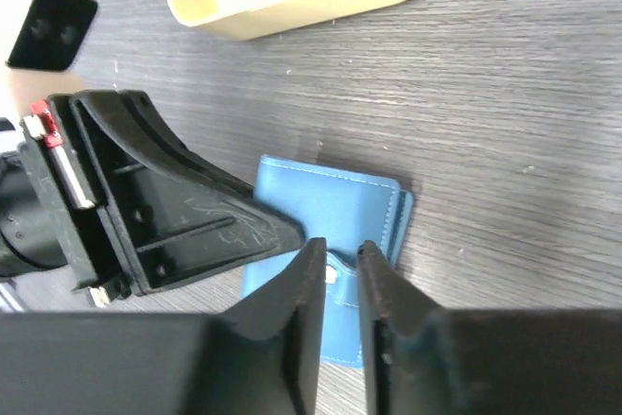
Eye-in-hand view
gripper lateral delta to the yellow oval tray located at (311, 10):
left by 1.6 centimetres
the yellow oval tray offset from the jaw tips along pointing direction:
13.3 centimetres
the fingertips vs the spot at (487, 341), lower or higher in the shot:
higher
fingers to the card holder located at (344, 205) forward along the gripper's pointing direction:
4.4 centimetres
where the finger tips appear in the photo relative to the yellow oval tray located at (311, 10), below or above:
below
